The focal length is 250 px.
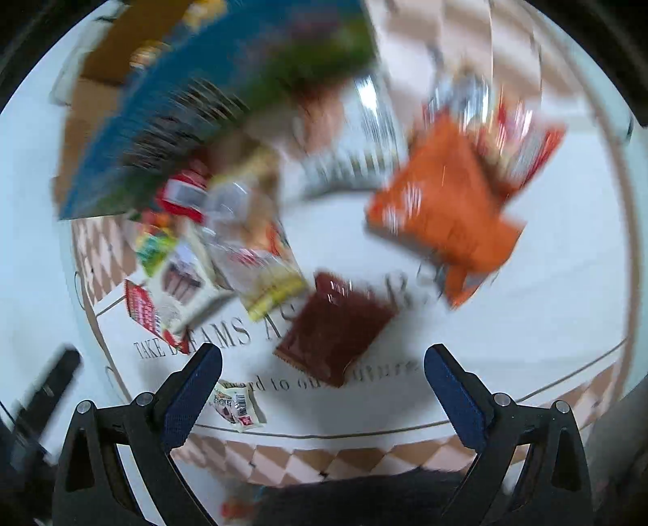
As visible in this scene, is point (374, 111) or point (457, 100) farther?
point (374, 111)

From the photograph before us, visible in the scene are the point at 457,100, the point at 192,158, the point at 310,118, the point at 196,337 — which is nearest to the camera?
the point at 457,100

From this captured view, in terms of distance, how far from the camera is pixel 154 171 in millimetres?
170

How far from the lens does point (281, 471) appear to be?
25.0cm

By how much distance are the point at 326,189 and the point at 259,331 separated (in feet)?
0.418

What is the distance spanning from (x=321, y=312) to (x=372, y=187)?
0.304 feet

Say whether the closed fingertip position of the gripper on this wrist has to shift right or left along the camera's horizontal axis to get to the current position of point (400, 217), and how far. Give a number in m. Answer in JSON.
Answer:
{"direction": "right", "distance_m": 0.040}

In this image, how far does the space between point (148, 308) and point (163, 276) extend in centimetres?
10.0

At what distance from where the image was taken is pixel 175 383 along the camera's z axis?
0.070 meters

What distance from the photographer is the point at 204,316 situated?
223 millimetres

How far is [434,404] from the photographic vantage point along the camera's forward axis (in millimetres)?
170

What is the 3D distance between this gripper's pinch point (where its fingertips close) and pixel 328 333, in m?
0.047

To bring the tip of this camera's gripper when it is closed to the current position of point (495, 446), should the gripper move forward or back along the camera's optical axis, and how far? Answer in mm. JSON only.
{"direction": "back", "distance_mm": 87}

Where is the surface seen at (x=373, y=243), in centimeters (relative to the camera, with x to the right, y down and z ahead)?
(3.4, -2.0, 16.2)

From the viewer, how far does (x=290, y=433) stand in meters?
0.223

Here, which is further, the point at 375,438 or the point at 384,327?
the point at 375,438

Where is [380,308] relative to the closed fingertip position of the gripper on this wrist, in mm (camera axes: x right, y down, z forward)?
(38, -14, 36)

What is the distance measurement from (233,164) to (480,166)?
179 millimetres

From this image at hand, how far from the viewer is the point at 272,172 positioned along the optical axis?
6.84 inches

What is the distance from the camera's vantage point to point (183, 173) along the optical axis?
17.8 centimetres

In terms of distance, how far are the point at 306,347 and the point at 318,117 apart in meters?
0.169

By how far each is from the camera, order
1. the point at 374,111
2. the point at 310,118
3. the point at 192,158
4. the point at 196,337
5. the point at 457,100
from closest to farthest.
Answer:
1. the point at 457,100
2. the point at 374,111
3. the point at 310,118
4. the point at 192,158
5. the point at 196,337

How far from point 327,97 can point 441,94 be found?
3.17 inches

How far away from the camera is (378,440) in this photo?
0.633ft

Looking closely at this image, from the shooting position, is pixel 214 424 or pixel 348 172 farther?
pixel 214 424

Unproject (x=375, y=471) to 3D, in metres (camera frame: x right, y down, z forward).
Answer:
(0.056, 0.212, 0.203)

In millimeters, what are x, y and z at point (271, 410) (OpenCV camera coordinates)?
(-52, 137, 222)
